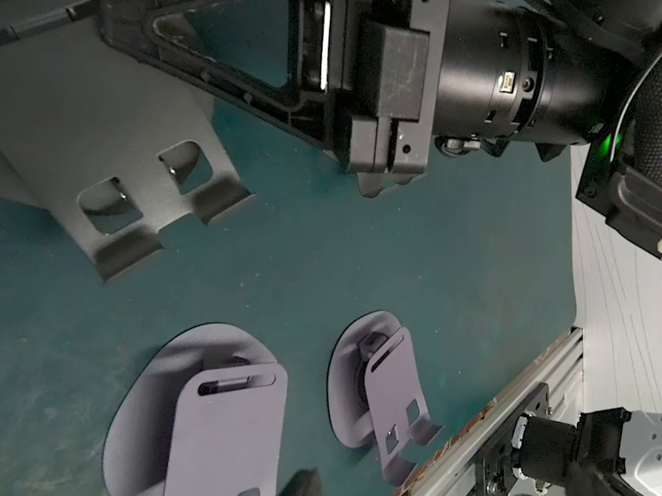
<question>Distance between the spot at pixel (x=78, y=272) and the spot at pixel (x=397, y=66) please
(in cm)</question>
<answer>From the spot at pixel (x=78, y=272) to the spot at pixel (x=397, y=66) it is 14.1 cm.</answer>
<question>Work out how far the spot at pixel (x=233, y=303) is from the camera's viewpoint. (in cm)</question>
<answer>The camera sees the spot at pixel (x=233, y=303) at a depth of 25.0 cm.</answer>
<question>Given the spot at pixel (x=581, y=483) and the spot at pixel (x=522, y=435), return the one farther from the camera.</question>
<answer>Between the spot at pixel (x=581, y=483) and the spot at pixel (x=522, y=435), the greater distance from the camera belongs to the spot at pixel (x=522, y=435).</answer>
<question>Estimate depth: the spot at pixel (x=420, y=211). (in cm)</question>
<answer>The spot at pixel (x=420, y=211) has a depth from the camera of 36.3 cm.</answer>
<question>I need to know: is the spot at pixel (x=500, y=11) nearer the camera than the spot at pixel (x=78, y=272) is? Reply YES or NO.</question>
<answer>YES</answer>
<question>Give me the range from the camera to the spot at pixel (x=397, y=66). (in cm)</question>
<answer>Looking through the camera, the spot at pixel (x=397, y=66) is about 14.5 cm away.</answer>
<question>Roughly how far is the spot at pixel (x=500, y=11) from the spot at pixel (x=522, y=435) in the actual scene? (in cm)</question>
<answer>The straight-line distance between the spot at pixel (x=500, y=11) and the spot at pixel (x=522, y=435) is 45.2 cm.</answer>
